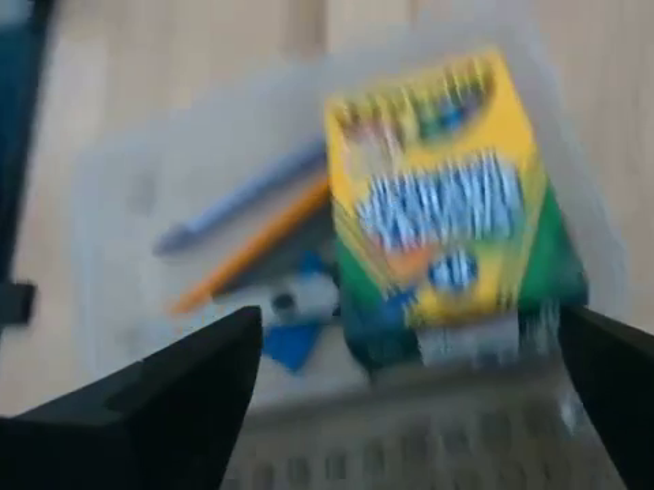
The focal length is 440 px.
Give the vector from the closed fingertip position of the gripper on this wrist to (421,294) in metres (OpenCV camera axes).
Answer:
(0.009, -0.003, 0.030)

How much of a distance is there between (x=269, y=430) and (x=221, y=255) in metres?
0.09

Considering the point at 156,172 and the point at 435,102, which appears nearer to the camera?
the point at 435,102

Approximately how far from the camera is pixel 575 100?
0.614 feet

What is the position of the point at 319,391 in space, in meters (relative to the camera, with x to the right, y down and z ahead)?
(-0.003, 0.063, 0.190)

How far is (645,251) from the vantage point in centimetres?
16.5

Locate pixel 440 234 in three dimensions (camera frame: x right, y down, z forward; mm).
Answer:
(37, -3, 142)

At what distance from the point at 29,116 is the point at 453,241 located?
0.28 meters

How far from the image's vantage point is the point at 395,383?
178mm

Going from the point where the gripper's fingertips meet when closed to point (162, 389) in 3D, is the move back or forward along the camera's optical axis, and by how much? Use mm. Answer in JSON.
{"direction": "back", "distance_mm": 40}

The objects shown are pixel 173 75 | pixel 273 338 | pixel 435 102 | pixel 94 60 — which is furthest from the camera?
pixel 94 60

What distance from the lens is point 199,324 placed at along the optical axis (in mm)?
216

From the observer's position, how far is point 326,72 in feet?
0.76

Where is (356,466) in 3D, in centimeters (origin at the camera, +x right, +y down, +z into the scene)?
(1.1, 8.4, 16.6)

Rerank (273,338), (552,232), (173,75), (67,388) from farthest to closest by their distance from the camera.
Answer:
1. (173,75)
2. (67,388)
3. (273,338)
4. (552,232)

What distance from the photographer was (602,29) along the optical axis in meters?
0.19

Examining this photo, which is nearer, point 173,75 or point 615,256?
point 615,256

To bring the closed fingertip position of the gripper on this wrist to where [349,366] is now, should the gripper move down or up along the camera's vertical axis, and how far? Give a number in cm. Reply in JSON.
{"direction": "down", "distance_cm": 3.3}

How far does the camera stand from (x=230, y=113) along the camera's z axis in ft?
0.80

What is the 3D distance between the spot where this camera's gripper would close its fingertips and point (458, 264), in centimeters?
3.8

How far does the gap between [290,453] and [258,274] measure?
0.261ft

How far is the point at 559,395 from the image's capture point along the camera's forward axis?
0.15 m

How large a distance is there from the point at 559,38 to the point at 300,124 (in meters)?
0.13

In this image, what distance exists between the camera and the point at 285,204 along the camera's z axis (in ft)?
0.71

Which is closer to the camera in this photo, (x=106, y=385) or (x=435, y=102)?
(x=106, y=385)

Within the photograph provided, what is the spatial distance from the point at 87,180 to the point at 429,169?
0.684 ft

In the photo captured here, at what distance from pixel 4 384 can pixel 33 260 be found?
0.224ft
